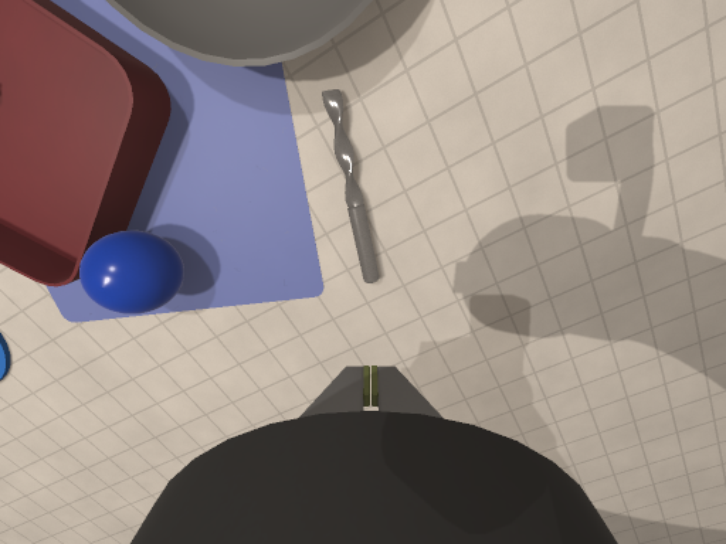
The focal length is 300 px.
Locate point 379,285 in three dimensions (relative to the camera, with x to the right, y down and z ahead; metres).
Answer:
(0.013, 0.011, 0.238)

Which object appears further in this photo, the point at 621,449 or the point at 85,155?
the point at 621,449

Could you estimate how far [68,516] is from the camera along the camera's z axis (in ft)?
1.149

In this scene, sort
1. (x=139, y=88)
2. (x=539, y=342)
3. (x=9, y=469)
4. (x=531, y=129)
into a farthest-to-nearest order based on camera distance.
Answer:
(x=9, y=469) → (x=539, y=342) → (x=531, y=129) → (x=139, y=88)

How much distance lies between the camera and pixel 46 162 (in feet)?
0.676

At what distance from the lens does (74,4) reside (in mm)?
177

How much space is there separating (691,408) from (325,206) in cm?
37.4

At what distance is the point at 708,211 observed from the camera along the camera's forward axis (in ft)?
0.698

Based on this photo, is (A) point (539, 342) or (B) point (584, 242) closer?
(B) point (584, 242)

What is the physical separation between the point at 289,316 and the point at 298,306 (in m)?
0.012

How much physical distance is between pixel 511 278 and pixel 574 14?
0.165 m

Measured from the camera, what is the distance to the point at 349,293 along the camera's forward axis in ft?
0.791

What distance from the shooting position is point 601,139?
198 mm

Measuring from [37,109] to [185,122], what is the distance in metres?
0.093

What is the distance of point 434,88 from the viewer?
0.620ft

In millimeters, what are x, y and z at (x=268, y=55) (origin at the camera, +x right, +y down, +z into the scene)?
(-48, -110, 153)

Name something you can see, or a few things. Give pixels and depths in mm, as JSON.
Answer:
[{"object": "ball", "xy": [132, 272], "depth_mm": 183}]

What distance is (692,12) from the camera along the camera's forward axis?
17.3 centimetres
